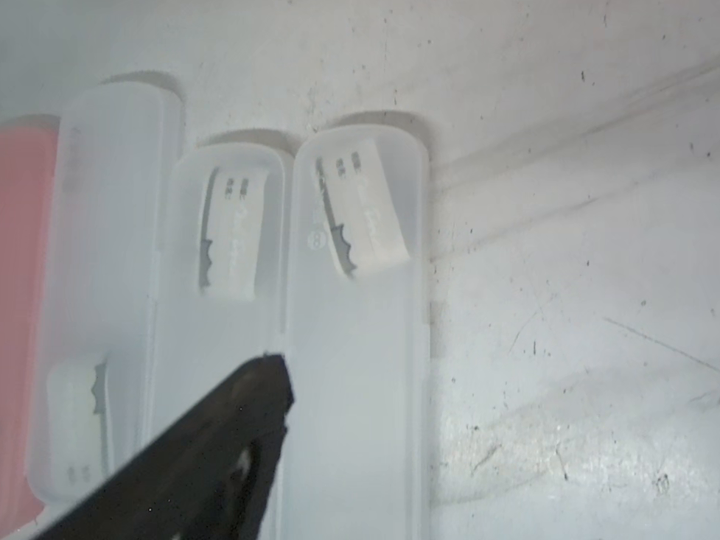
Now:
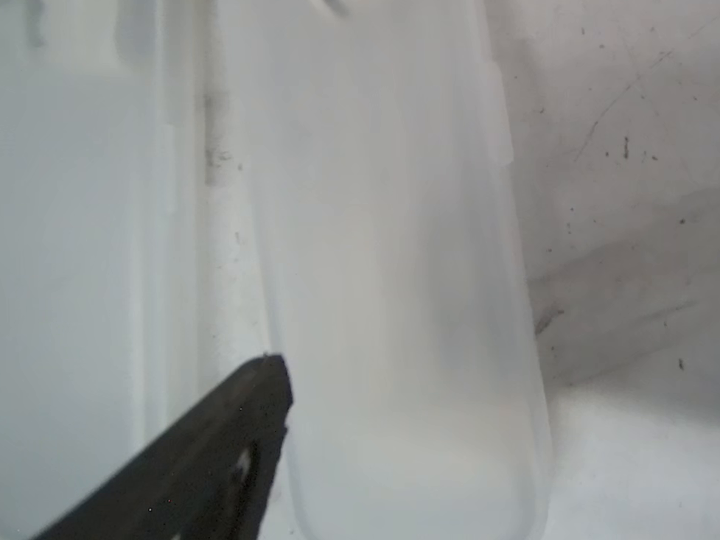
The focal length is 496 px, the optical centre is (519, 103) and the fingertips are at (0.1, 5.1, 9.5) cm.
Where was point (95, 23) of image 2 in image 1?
[242, 275]
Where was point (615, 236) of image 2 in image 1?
[529, 399]
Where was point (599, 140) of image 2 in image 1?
[520, 343]
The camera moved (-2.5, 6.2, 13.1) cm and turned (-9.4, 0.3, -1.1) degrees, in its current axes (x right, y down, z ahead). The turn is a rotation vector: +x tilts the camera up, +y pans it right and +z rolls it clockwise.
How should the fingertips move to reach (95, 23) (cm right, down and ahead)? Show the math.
Match in image 1: (242, 275)
Lens distortion: small, but non-square pixels can throw off triangulation
Depth by eye ≈ 16.3 cm
Right of the camera = (x − centre x) × depth ÷ focal length = (95 − 519) × 16.3 ÷ 496 = -13.9 cm
Down from the camera = (y − centre y) × depth ÷ focal length = (23 − 103) × 16.3 ÷ 496 = -2.6 cm
From the fingertips = (right, down, depth) − fingertips = (-13.9, -2.6, 16.3) − (0.1, 5.1, 9.5) = (-14.0, -7.7, 6.8) cm
Is that point where the fingertips would close? no
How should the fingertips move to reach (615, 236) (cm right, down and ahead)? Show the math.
Match in image 1: (529, 399)
Lens distortion: small
Corrected for the turn = (529, 399) rotated by (9.4, -0.3, 1.1) degrees = (521, 298)
Shift in x = 521 − 615 = -94 px
Pixels from centre = 521 − 519 = 2 px
Depth = (focal length × move right − pixels from centre × move ahead) ÷ shift = (496 × (-2.5) − 2 × 13.1) ÷ (-94) = (-1240 − 26.2) ÷ (-94) = -1266.2 ÷ (-94) = 13.5 cm
Right of the camera ≈ 2.6 cm
Down from the camera ≈ 3.4 cm
From the fingertips = (right, down, depth) − fingertips = (2.6, 3.4, 13.5) − (0.1, 5.1, 9.5) = (2.5, -1.7, 4.0) cm
Is that point where the fingertips would close? no
